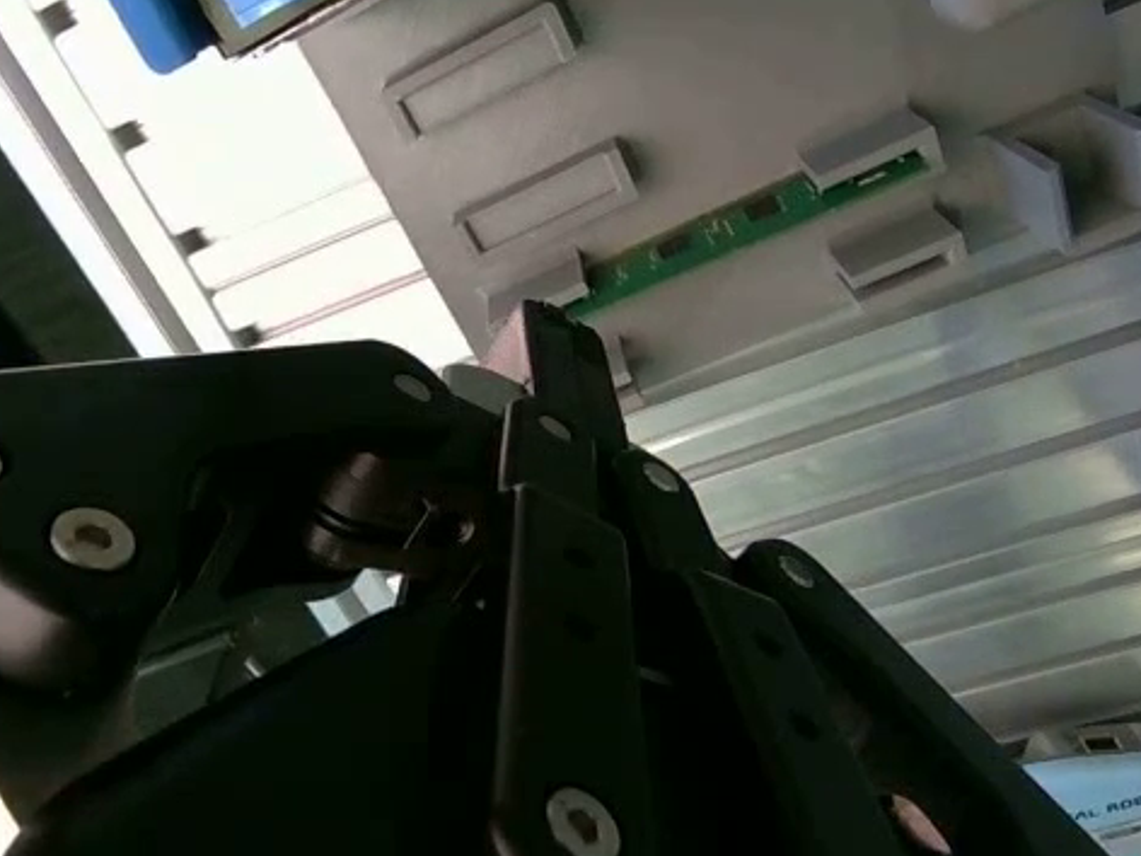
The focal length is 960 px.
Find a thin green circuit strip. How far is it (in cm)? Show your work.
Pixel: (733, 228)
Edges: (590, 288), (913, 152)
Span in the image = √((913 - 590)² + (288 - 152)²) = 350 px
Actual span ≈ 10.3 cm
Distance from the camera = focal length · actual span / span in the image = 960 · 10.3 / 350 = 28.3 cm
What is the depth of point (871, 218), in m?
0.31
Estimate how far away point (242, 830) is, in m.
0.06
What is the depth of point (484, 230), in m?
0.31
